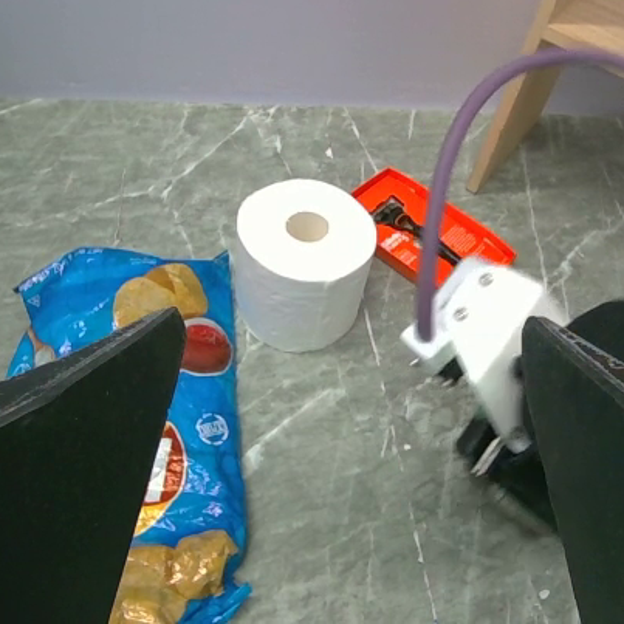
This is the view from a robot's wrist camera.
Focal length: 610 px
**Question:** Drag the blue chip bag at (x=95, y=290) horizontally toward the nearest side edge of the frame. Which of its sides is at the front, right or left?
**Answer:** Left

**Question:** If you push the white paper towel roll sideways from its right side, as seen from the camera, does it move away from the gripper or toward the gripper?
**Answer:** Away from the gripper

